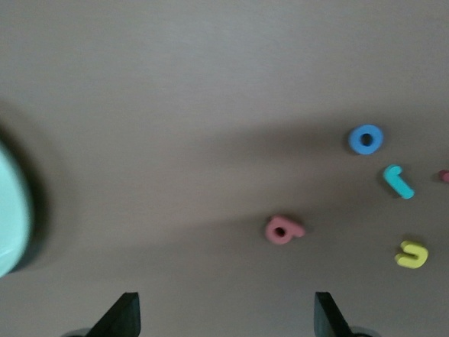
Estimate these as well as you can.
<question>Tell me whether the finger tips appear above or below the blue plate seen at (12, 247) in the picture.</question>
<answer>In the picture, the finger tips are below the blue plate seen at (12, 247).</answer>
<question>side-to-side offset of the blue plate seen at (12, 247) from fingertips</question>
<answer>The off-center distance of the blue plate from the gripper centerline is 8.9 in to the left.</answer>
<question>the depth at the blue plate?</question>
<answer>The distance from the camera to the blue plate is 11.6 in.</answer>
